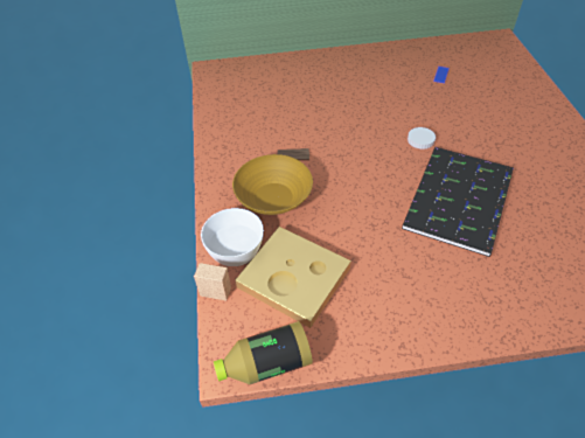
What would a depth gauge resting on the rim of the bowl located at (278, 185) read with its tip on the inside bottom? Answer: 4.2 cm
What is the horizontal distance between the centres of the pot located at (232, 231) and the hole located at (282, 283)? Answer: 13.1 cm
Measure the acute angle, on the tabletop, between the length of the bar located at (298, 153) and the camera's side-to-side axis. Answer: 2°
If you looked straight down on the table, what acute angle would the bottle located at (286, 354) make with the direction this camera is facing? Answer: 73°
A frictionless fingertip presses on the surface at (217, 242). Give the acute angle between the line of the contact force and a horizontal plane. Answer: 89°
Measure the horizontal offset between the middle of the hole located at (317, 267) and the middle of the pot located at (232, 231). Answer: 16.3 cm
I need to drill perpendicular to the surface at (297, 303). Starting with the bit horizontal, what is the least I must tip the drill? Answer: 90°
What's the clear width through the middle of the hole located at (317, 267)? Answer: 2.9 cm
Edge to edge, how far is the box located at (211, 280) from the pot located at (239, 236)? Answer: 3.1 cm
